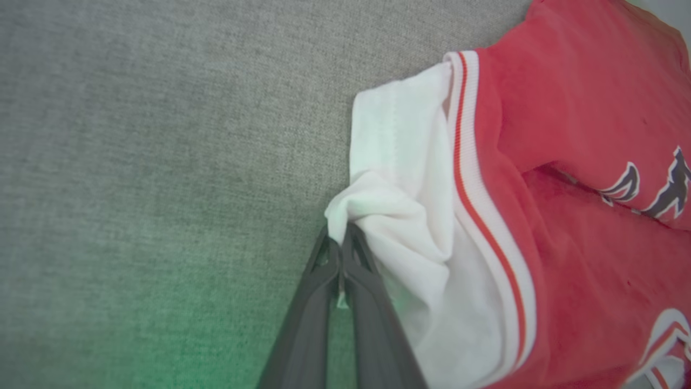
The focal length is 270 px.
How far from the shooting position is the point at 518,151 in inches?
3.90

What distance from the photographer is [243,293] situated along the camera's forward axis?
0.085 meters

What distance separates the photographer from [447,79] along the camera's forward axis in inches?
3.80

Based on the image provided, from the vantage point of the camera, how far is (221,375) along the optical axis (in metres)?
0.081

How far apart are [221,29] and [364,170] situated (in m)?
0.072

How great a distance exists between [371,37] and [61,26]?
0.109 meters

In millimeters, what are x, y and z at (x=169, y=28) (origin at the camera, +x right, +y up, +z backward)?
(-61, 55, -89)

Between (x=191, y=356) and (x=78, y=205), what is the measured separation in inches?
2.27

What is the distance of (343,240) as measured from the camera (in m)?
0.083

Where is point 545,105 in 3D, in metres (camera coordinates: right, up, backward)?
(0.080, 0.032, -0.102)

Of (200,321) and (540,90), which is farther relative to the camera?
(540,90)

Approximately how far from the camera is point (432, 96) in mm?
95

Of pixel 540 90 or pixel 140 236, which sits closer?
pixel 140 236

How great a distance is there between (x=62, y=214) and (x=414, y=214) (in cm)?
10.9

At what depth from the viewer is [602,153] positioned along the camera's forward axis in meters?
0.112

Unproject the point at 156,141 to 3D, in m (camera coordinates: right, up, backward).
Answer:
(-0.060, 0.014, -0.083)

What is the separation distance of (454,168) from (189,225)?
0.295ft

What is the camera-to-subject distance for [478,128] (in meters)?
0.094

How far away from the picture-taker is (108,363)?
74 mm

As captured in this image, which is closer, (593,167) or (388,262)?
(388,262)
